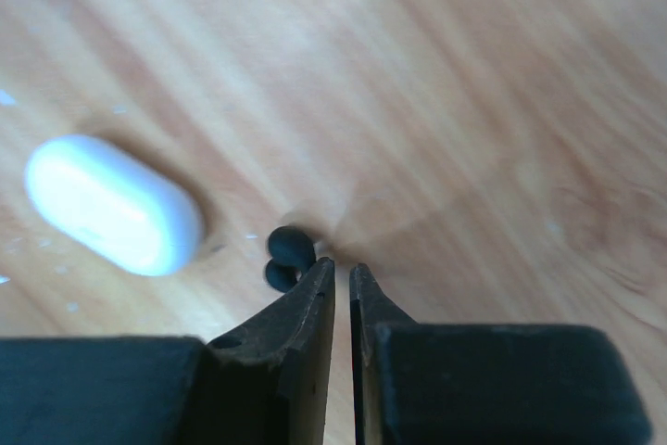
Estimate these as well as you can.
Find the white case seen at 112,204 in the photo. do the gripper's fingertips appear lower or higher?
Lower.
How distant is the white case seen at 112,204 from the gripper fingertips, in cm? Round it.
Roughly 8 cm.
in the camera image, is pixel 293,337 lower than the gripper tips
Yes.
